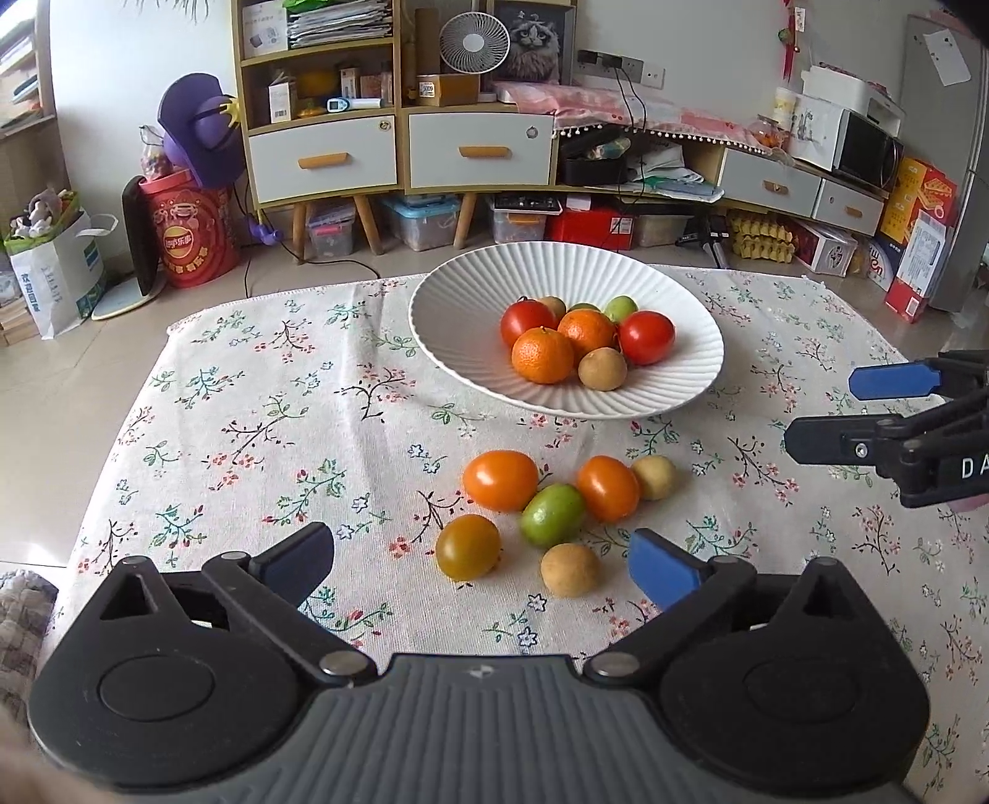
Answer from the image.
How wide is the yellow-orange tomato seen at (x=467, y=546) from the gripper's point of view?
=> 30 mm.
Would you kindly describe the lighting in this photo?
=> The room is brightly lit, with what looks like daylight.
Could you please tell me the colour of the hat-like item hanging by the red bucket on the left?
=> Purple
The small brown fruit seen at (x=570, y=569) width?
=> 27 mm.
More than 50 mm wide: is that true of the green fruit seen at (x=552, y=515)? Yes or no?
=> No.
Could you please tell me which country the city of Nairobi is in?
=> Kenya
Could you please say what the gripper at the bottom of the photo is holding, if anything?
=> The gripper is open and isn't holding anything.
